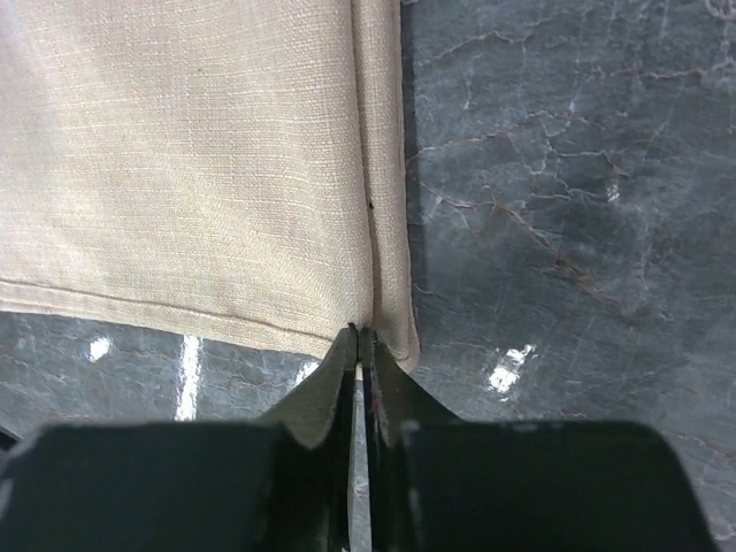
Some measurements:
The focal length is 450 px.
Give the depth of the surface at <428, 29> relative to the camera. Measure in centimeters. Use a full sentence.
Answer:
The distance between the lens and the surface at <428, 29> is 12.3 centimeters.
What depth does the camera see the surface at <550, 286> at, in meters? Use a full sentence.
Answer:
The distance from the camera to the surface at <550, 286> is 0.136 meters.
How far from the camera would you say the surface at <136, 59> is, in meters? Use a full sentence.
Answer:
The surface at <136, 59> is at a depth of 0.156 meters.
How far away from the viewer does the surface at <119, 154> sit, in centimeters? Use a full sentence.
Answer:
The range from the camera to the surface at <119, 154> is 17.6 centimeters.
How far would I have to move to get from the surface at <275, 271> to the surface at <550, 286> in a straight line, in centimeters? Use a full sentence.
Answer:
Going straight from the surface at <275, 271> to the surface at <550, 286> covers 9.4 centimeters.
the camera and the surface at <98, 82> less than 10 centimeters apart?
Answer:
no
